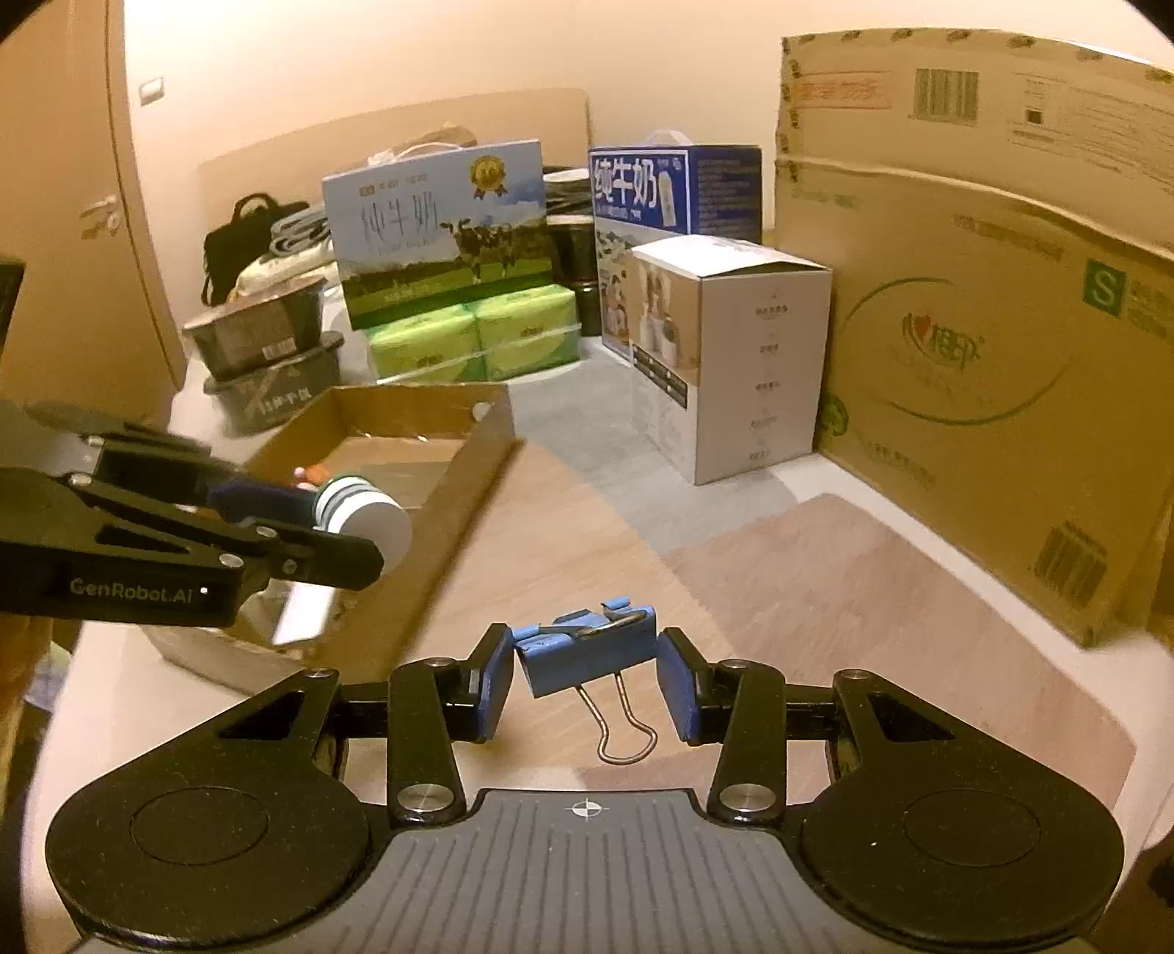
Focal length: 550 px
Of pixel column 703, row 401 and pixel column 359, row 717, pixel column 703, row 401 is lower.
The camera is 10.6 inches above the tabletop.
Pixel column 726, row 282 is 6.8 inches above the tabletop.
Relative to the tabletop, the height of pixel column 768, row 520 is 0.0 inches.
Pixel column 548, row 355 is 0.8 inches above the tabletop.
